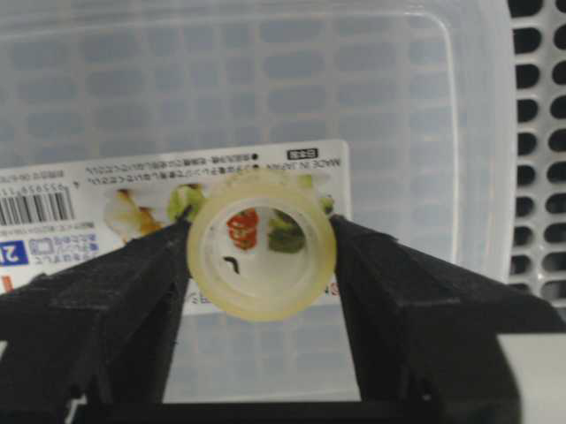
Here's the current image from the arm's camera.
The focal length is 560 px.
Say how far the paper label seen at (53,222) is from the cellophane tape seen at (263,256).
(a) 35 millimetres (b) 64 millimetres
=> (b)
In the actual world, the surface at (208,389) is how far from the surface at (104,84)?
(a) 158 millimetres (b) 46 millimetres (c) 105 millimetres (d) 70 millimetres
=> (c)
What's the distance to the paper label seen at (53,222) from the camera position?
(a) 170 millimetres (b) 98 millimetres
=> (a)
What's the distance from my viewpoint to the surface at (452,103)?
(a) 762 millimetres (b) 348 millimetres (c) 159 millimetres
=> (c)
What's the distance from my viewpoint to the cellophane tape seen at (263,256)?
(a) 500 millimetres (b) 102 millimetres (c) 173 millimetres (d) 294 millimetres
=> (c)
